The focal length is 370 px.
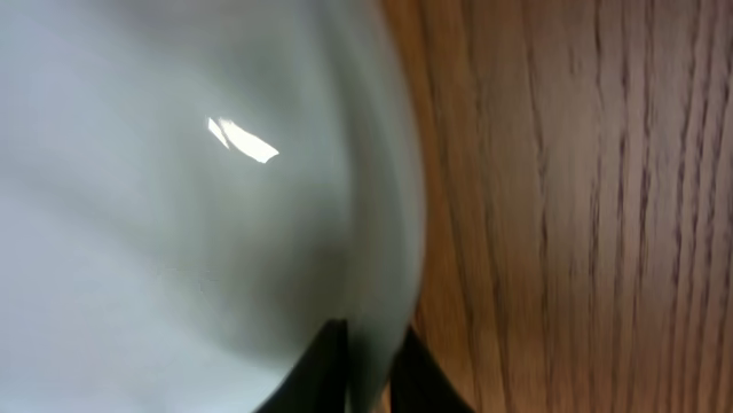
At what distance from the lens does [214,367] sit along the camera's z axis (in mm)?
114

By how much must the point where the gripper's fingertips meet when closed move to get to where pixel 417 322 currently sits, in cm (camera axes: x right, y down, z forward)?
(1.5, -0.3, 0.4)

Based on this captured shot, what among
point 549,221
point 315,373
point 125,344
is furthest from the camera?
point 125,344

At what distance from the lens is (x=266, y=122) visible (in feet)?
0.297

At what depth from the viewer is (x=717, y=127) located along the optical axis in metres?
0.077

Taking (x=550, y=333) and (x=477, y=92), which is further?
(x=550, y=333)

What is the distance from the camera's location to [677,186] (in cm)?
8.2

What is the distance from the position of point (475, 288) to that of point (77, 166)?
0.109 meters

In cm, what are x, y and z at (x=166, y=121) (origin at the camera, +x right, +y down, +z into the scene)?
(-4.9, -2.1, 9.3)

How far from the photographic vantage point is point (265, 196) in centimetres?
9.7

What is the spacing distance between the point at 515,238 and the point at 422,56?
47 mm

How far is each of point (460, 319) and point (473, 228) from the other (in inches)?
1.04

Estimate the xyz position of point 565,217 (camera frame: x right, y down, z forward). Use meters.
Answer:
(0.047, 0.003, 0.086)

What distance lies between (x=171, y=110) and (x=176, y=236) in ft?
0.112

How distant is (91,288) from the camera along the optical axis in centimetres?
10.8

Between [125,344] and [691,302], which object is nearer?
[691,302]

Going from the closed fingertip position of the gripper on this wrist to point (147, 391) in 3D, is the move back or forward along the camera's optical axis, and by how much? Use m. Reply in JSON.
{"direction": "forward", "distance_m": 0.024}

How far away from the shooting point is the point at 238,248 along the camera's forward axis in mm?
102

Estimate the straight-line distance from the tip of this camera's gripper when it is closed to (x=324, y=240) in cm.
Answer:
2.8

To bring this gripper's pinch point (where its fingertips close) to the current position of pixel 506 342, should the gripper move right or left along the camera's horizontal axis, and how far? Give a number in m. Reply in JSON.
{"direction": "right", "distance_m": 0.039}

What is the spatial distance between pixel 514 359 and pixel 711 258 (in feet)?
0.173

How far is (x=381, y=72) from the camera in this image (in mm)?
82

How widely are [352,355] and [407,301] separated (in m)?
0.021

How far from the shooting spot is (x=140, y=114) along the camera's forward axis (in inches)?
3.65

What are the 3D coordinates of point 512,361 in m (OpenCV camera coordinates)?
(0.041, 0.043, 0.102)

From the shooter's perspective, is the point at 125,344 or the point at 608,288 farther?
the point at 125,344

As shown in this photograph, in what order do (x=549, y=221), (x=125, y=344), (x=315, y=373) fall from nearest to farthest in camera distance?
(x=315, y=373) → (x=549, y=221) → (x=125, y=344)
